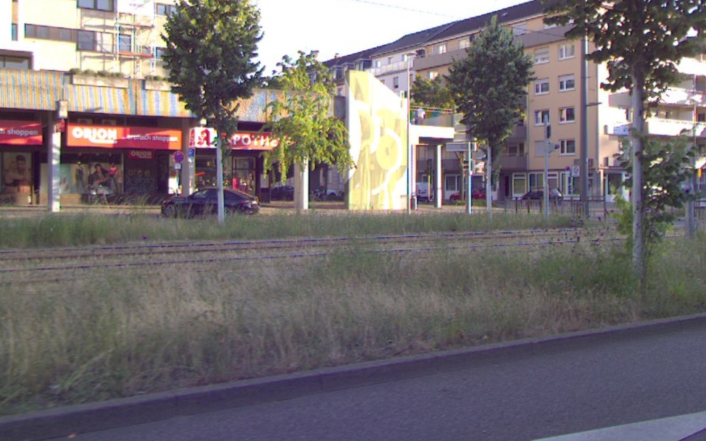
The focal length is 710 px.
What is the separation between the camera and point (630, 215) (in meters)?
9.12

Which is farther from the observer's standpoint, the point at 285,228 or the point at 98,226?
the point at 285,228

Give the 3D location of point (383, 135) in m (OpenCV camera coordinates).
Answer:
(1.89, -5.21, 44.97)

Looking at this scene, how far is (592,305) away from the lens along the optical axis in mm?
7135

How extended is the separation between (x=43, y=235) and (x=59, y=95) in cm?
2122

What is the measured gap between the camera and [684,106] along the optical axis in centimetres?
6638

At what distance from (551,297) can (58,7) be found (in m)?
46.0

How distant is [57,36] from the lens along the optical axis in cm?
4540

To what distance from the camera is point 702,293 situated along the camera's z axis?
800 centimetres

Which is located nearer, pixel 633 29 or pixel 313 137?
pixel 633 29

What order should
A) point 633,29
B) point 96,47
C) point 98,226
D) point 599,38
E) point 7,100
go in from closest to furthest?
point 633,29, point 599,38, point 98,226, point 7,100, point 96,47

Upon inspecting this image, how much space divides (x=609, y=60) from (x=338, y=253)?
4.57 m

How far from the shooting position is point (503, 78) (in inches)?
945

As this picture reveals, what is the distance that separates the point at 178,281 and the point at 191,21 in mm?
12847

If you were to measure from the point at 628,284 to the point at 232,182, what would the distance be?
1597 inches

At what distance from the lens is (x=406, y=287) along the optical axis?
7.19 meters

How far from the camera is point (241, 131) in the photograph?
4077cm

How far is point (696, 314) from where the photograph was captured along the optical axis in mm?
7275

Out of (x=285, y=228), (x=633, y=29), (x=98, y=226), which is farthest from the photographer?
(x=285, y=228)

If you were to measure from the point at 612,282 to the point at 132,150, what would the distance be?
38269mm

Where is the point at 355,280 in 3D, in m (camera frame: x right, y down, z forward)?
(0.01, 0.59, 7.47)

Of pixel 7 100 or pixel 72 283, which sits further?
pixel 7 100

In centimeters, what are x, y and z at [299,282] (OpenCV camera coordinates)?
(-52, 56, 692)
